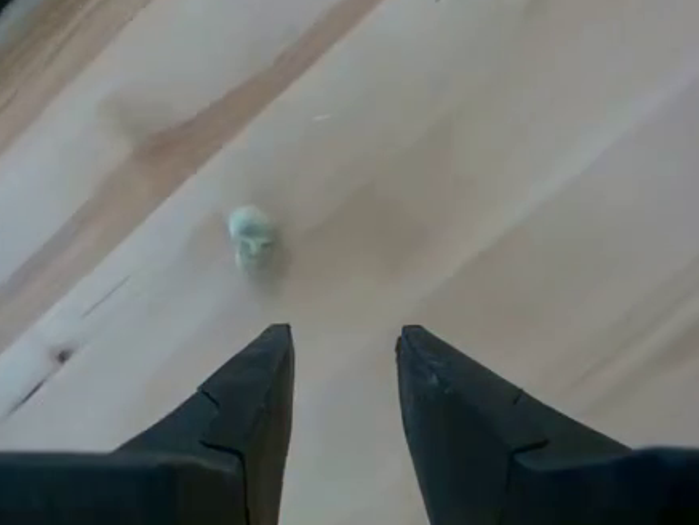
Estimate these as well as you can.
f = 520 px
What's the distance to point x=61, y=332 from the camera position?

around 192 millimeters

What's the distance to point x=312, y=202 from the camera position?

around 184 millimeters

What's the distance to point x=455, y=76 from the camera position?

around 179 millimeters

